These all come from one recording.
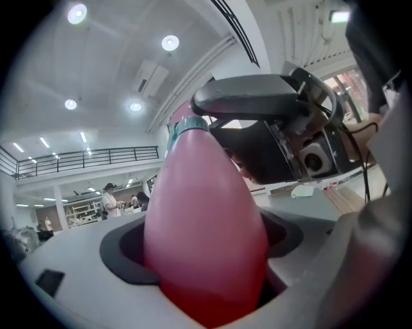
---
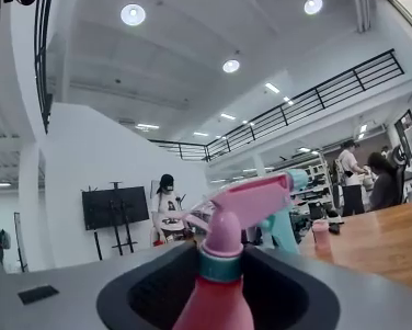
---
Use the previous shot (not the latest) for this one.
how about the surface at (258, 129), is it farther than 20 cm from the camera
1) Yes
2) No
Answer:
2) No
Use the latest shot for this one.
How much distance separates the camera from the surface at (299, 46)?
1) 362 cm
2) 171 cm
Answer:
1) 362 cm
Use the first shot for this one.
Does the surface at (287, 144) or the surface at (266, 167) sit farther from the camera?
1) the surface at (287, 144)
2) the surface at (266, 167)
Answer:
2) the surface at (266, 167)
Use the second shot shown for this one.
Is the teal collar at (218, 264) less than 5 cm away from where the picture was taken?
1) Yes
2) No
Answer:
2) No
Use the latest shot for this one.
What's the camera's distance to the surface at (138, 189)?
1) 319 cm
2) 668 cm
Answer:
1) 319 cm
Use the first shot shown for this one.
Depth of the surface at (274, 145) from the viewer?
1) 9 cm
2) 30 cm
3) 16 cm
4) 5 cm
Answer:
1) 9 cm
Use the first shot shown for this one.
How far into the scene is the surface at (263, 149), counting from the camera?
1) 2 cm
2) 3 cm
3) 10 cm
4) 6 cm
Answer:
3) 10 cm
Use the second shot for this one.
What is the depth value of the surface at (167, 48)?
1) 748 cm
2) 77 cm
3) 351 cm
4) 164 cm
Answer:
3) 351 cm
